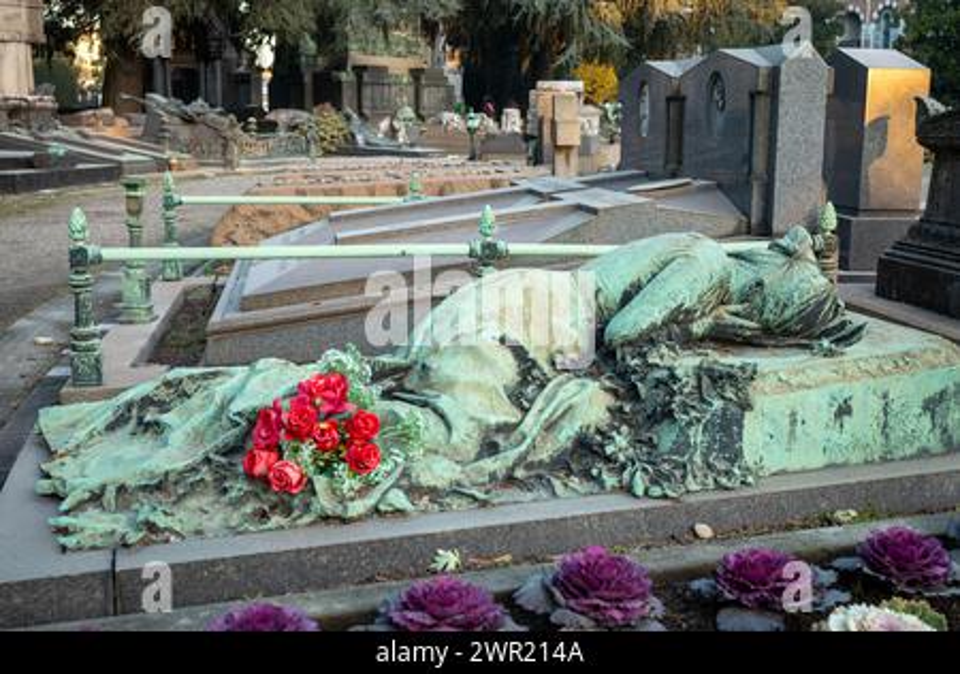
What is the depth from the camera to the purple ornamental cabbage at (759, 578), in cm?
313.1
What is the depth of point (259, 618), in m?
2.705
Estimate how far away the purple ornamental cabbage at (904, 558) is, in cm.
327.3
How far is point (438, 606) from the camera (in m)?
2.809
